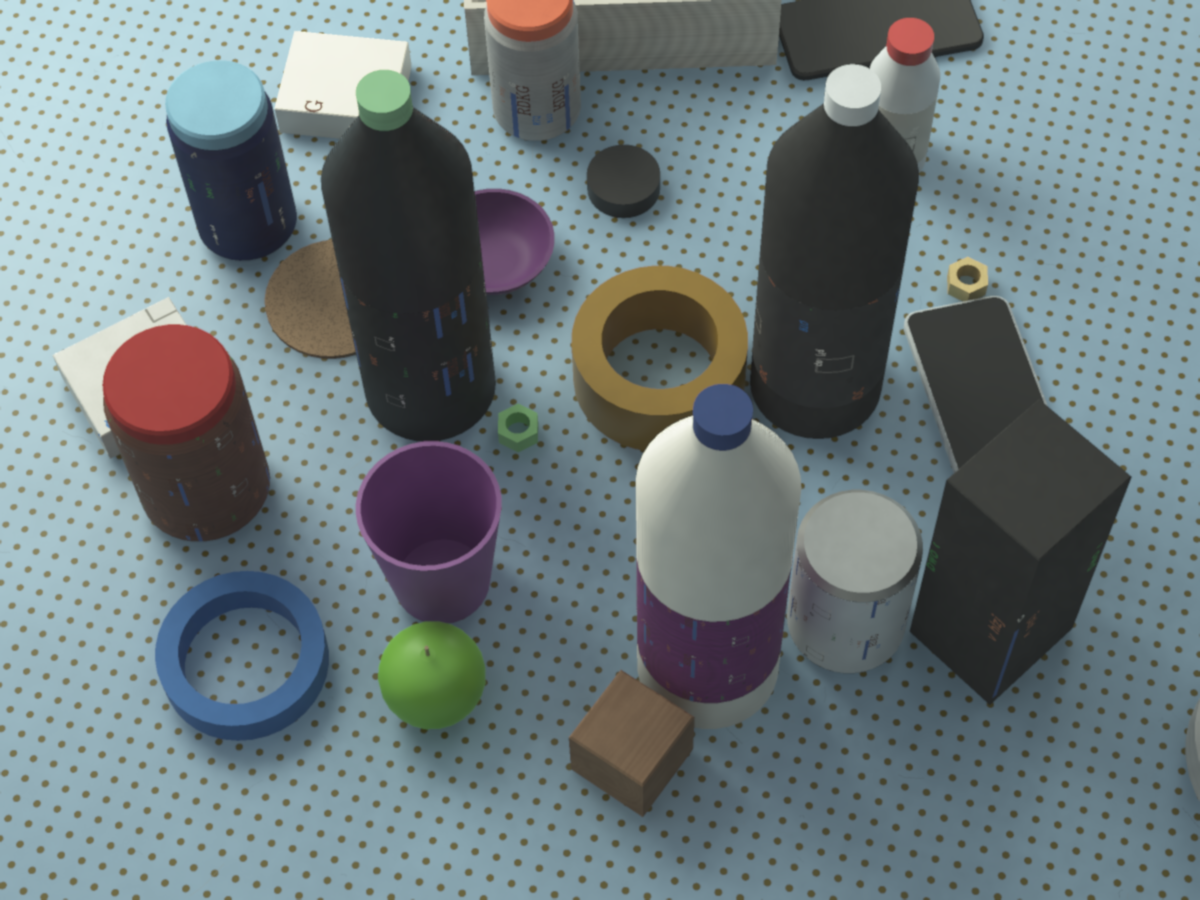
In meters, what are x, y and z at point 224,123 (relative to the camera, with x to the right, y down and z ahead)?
(-0.240, -0.208, 1.433)

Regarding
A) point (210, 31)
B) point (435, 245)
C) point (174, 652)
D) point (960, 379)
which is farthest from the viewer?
point (210, 31)

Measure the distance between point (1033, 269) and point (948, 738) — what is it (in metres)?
0.353

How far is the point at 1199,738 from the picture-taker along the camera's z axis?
133.0 centimetres

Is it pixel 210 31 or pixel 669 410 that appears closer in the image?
pixel 669 410

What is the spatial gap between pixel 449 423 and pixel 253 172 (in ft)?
0.684

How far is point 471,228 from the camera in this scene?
1316 mm

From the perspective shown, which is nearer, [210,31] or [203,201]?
[203,201]

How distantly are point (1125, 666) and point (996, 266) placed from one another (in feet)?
0.996

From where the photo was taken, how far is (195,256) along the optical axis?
61.15 inches

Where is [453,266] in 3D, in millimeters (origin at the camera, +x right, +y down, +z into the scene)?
(-86, -108, 1320)

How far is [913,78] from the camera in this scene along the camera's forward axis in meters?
1.485

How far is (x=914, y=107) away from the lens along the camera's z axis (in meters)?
1.501

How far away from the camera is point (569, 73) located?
1.544 metres

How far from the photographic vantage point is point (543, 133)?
1.583 m

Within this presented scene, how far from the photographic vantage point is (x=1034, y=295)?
1.525 m

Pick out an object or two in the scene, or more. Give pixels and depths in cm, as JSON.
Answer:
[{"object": "nut", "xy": [518, 417], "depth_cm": 147.7}]

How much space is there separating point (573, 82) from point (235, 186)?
25.1 centimetres
